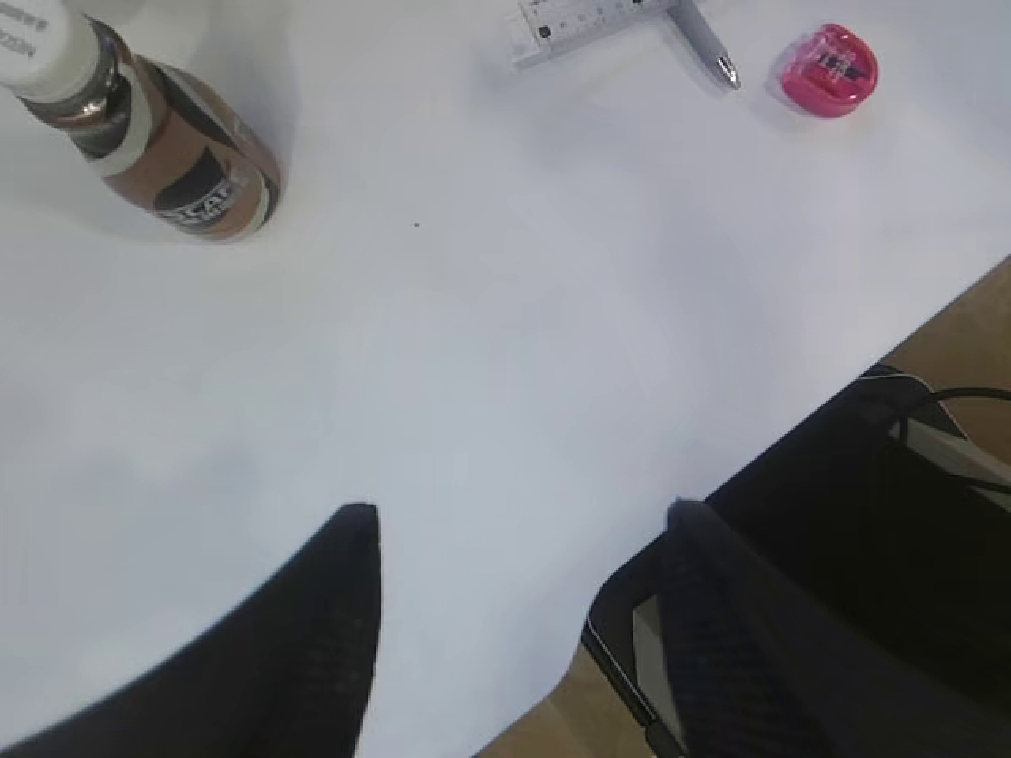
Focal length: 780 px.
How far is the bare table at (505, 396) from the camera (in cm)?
38.3
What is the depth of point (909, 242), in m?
0.387
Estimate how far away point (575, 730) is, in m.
1.122
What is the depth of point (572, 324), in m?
0.385
